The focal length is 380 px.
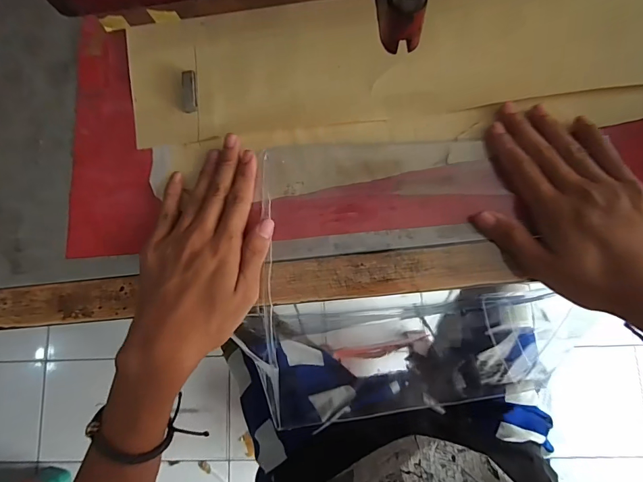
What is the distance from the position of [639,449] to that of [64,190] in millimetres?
1438

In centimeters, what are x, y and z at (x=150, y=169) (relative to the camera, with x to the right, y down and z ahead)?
(-14.6, -6.1, 32.1)

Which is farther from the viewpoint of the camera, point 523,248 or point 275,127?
point 275,127

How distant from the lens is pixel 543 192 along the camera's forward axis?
27.8 cm

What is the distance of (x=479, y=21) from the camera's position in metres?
0.33

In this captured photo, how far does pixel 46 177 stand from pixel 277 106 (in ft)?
0.69

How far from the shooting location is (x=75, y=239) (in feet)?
1.05

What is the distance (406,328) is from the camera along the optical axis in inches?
45.49

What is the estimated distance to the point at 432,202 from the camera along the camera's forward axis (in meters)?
0.30

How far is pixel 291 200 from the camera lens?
31.0 centimetres

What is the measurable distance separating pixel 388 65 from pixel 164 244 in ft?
0.77

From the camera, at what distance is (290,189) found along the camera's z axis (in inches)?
12.30

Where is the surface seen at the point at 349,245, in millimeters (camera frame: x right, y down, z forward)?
(23, 4, 304)

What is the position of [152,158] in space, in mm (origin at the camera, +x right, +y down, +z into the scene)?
(-145, -71, 323)

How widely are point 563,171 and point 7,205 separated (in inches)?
18.07

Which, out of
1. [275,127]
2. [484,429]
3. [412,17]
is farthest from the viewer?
[484,429]

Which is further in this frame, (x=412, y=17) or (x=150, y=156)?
(x=150, y=156)

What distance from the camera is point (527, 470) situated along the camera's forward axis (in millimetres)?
444

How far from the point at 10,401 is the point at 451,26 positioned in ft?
5.20

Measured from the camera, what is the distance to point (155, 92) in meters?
0.33

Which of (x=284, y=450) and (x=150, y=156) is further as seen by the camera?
(x=284, y=450)

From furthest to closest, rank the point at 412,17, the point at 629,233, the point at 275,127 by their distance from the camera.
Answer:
the point at 275,127 → the point at 629,233 → the point at 412,17

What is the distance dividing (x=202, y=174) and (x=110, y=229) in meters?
0.09
